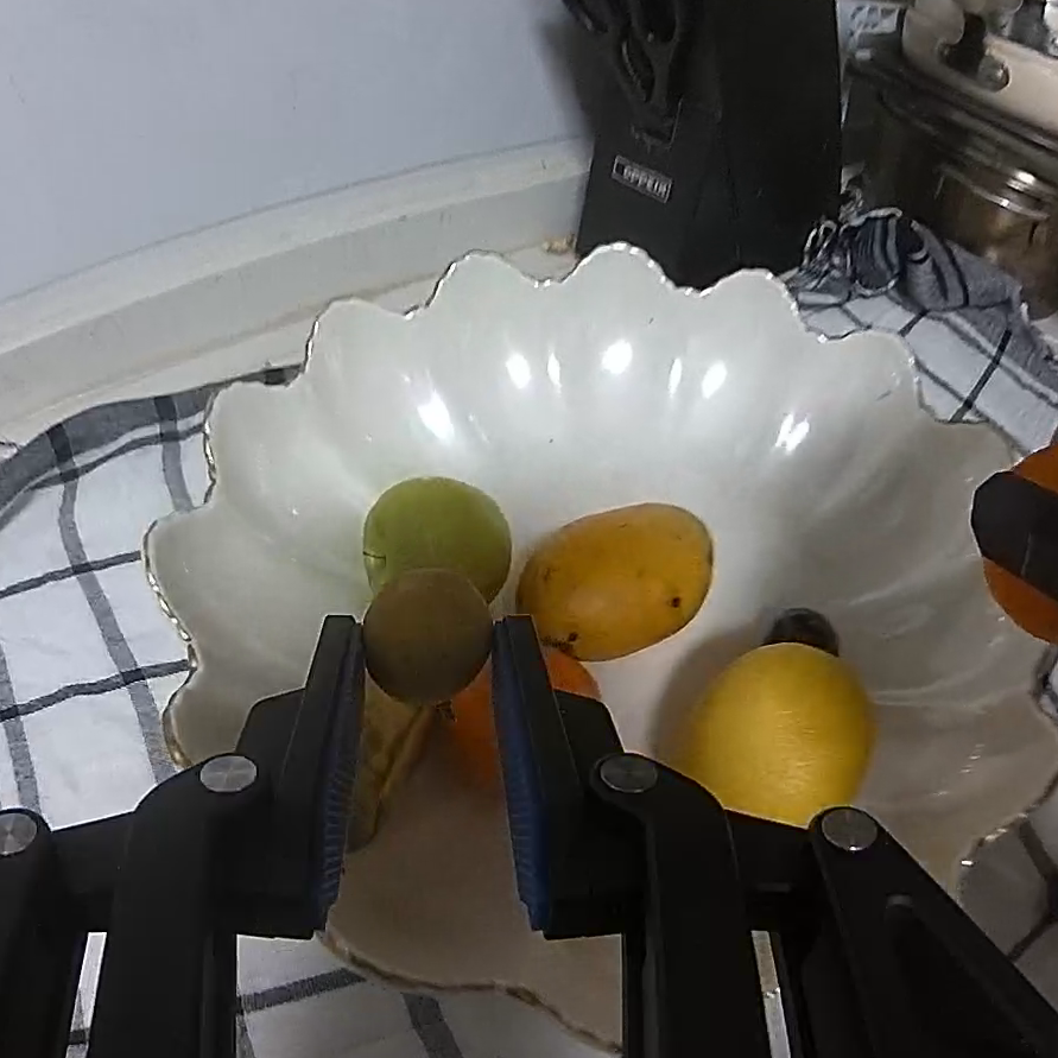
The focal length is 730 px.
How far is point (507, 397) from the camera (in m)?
0.297
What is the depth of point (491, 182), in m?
0.409
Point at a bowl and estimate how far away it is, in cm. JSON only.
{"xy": [602, 387], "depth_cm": 29.9}
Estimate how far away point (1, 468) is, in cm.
29.4
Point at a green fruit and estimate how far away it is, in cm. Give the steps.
Pixel: (431, 521)
Edge pixels: (364, 530), (511, 542)
Span in pixels = sqrt((511 - 364)**2 + (542 - 530)**2) = 147 px
Real span ~ 4.7 cm
Depth = focal length * real span / span in pixels = 730 * 4.7 / 147 = 23.3 cm
